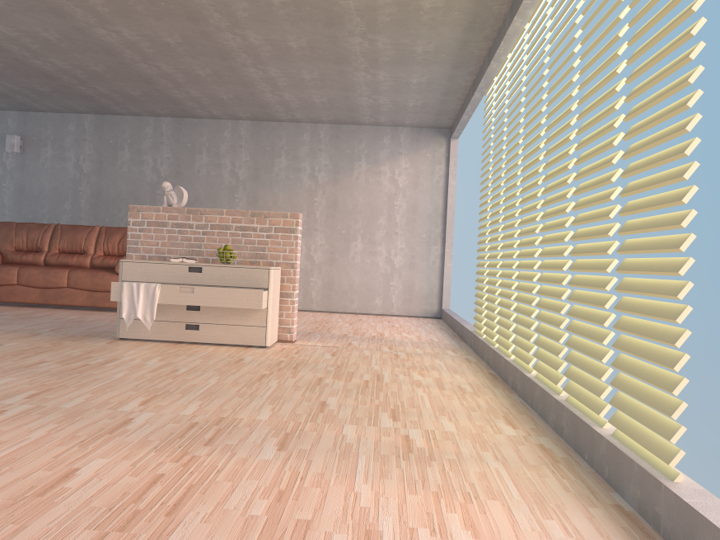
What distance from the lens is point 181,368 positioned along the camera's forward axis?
431 centimetres

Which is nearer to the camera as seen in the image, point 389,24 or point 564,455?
point 564,455

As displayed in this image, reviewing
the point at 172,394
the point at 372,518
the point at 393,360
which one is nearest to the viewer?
the point at 372,518

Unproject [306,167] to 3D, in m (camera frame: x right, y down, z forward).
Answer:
(-0.70, -1.34, 9.56)

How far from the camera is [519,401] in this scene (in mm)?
3823

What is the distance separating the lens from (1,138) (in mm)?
9696

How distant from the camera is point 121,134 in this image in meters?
9.64

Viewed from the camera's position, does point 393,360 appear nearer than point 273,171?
Yes

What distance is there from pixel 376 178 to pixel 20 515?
7.98 metres

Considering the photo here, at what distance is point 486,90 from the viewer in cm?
677

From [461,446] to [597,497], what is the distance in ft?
2.11

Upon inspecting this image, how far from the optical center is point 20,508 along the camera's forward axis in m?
1.89

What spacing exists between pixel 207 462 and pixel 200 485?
0.80 feet

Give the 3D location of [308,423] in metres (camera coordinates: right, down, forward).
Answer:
(-0.22, 0.64, 3.06)

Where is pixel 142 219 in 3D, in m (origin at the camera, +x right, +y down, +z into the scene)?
(-1.78, -0.41, 5.95)

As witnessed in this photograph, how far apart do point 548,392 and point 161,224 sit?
12.2ft

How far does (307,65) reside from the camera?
6.71 meters

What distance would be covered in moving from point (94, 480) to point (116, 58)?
552 cm

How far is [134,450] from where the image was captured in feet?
8.19

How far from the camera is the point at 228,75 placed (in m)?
7.21

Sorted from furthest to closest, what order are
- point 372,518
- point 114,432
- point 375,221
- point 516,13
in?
point 375,221, point 516,13, point 114,432, point 372,518

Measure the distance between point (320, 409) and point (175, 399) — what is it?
68cm
